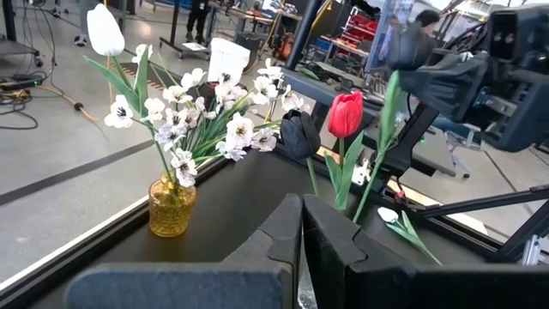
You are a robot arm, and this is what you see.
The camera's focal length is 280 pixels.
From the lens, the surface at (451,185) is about 10.4 feet away.
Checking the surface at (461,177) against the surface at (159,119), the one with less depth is the surface at (159,119).
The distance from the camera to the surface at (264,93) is 1.1 feet.
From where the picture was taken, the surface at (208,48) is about 15.4 feet away.
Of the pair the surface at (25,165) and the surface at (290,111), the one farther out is the surface at (25,165).
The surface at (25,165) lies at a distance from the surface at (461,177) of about 13.9 feet.
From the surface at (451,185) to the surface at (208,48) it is 13.5 feet.
